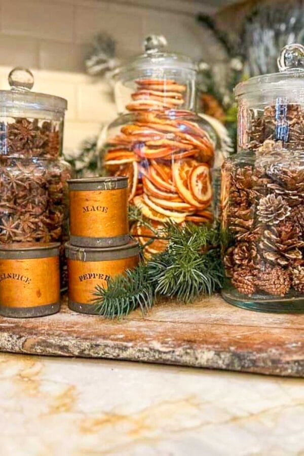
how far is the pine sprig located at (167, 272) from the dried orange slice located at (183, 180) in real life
I get 146 millimeters.
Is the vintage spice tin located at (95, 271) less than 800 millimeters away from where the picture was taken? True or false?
False
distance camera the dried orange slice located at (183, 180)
Its depth is about 1095 millimeters.
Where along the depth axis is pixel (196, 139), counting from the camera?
Looks like 1112 millimeters.
